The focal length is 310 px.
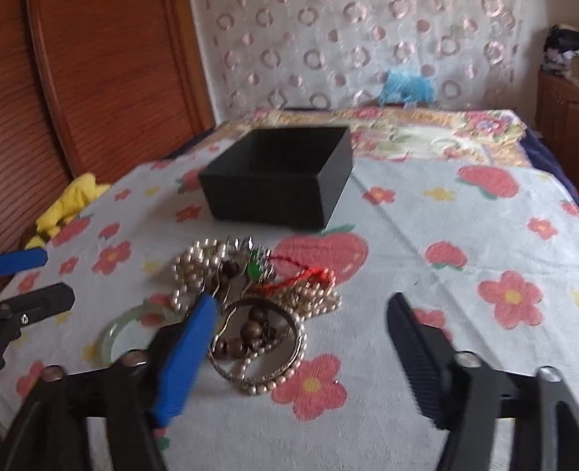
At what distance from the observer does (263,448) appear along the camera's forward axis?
137 mm

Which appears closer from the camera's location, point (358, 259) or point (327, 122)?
point (358, 259)

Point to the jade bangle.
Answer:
(120, 328)

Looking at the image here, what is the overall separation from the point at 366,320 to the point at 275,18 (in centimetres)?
221.4

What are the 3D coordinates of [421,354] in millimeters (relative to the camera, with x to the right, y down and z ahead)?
(37, 34, 75)

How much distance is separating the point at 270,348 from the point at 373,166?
263mm

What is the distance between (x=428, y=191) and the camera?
300 millimetres

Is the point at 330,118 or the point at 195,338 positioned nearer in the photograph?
the point at 195,338

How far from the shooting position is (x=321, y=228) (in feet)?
0.907

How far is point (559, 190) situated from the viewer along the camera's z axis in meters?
0.254

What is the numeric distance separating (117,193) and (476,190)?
51.6 cm

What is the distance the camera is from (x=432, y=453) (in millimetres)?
115

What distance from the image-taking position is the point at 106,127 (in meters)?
0.912

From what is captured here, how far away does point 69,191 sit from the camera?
0.598 m

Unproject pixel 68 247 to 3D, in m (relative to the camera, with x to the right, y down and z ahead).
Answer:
(-0.307, 0.021, 0.342)

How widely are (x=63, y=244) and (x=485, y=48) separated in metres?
2.251

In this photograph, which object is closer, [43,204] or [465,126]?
[43,204]

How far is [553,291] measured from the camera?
0.545ft
